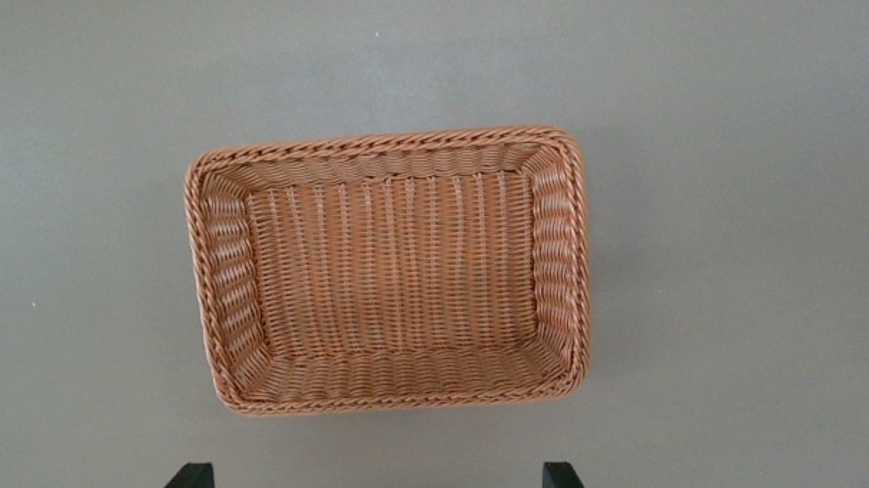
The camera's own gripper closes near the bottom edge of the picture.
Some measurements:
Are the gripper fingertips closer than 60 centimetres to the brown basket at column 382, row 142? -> yep
